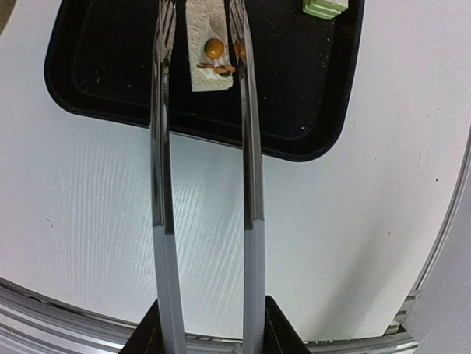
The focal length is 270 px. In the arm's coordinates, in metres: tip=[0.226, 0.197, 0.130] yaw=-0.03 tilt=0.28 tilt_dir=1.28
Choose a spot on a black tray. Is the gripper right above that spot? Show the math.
Black tray: at (98, 63)
Where the gripper would land: (202, 205)
Offset right in the picture ≈ -0.083 m
Offset up in the picture ≈ 0.123 m
Picture right, in the arm's axes = (cos(yaw), sin(yaw)) = (cos(-0.03), sin(-0.03)) = (1.000, -0.030)
Picture up, in the arm's axes = (-sin(yaw), cos(yaw)) = (0.030, 1.000)
Move = offset right × picture right + offset up × picture up = -0.083 × (1.000, -0.030) + 0.123 × (0.030, 1.000) = (-0.079, 0.125) m
Goal = tip + move = (0.226, 0.197) + (-0.079, 0.125) = (0.147, 0.322) m
Distance to move = √((-0.079)² + 0.125²) = 0.148 m
Lined up (within 0.02 m)? 0.148 ≥ 0.02, so no
